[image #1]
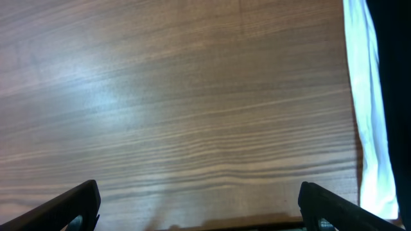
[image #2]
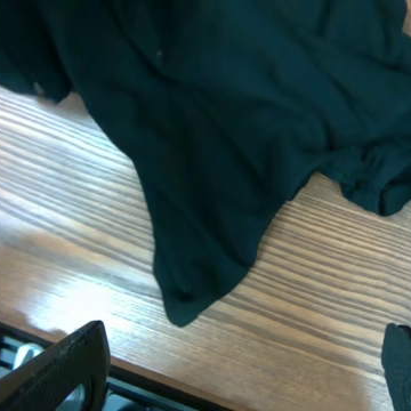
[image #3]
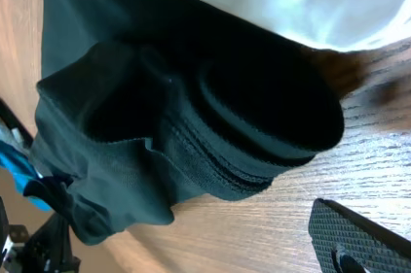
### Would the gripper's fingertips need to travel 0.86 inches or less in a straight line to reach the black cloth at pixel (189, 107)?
nope

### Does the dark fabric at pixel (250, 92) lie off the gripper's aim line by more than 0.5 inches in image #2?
yep

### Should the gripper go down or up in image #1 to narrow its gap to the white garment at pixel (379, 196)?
down

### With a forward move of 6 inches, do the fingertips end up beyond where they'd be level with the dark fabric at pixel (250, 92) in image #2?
nope

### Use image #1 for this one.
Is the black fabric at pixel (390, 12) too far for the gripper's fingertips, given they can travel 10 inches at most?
yep

